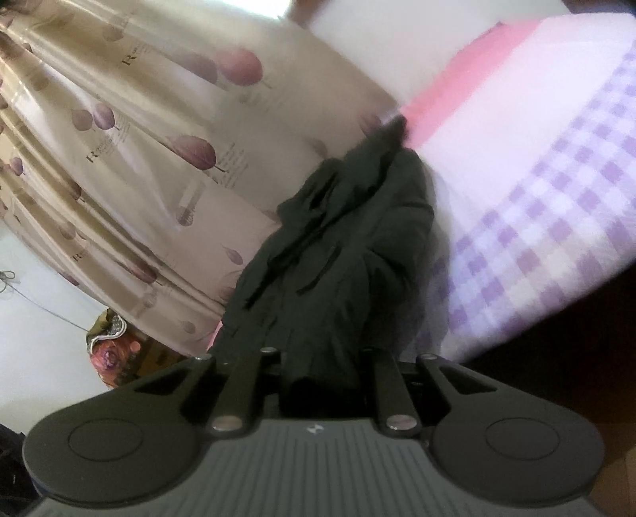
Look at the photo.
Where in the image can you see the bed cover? (536, 207)
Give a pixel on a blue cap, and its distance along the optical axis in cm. This image doesn't seem to have a blue cap in it.
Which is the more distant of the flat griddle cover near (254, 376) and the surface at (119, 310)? The camera can't see the flat griddle cover from here.
